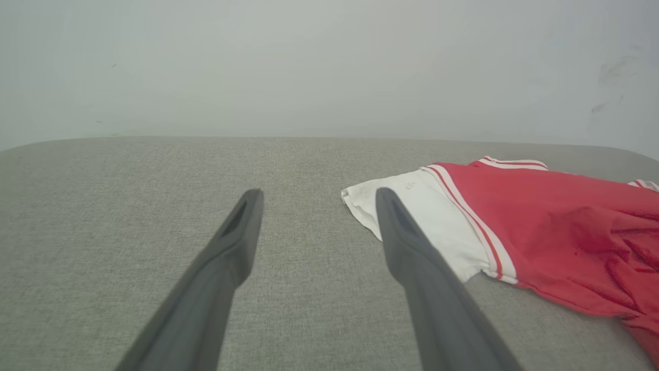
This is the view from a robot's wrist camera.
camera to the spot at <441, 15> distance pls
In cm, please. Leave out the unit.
50.2
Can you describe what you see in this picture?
Two dark gripper fingers reach over a grey, fabric-like surface with a red and white striped garment or cloth lying on the right, in front of a pale wall.
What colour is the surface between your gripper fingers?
The surface is grey.
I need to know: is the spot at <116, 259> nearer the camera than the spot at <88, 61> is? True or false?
true
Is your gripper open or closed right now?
It's open.
